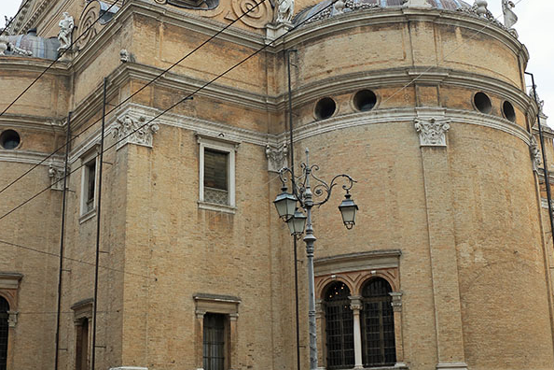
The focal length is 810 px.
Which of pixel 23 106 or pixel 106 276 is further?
pixel 23 106

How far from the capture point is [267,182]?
25.7 metres

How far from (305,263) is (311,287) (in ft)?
31.6

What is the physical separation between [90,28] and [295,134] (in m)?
8.25

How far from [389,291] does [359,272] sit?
1.00m

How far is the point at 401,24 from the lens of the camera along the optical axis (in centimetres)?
2497

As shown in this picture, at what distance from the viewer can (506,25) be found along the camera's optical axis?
28.0 metres

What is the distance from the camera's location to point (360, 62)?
2493 cm

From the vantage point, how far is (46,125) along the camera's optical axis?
27389 millimetres

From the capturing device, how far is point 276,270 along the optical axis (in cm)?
2498

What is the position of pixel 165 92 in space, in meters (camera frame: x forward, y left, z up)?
(24.07, 3.34, 2.78)

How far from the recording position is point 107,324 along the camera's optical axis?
22261mm

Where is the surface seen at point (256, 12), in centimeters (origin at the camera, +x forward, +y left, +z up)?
(2820, 70, 602)

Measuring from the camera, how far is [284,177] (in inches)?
987

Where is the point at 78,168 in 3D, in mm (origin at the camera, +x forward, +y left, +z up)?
(26136, 6463, 533)

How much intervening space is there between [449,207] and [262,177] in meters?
5.92

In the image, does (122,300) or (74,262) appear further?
(74,262)

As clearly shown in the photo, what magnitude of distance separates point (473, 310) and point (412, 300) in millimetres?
1661

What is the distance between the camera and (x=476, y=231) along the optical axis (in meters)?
23.3

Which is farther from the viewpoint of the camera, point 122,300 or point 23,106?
point 23,106

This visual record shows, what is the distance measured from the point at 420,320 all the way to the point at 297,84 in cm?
844
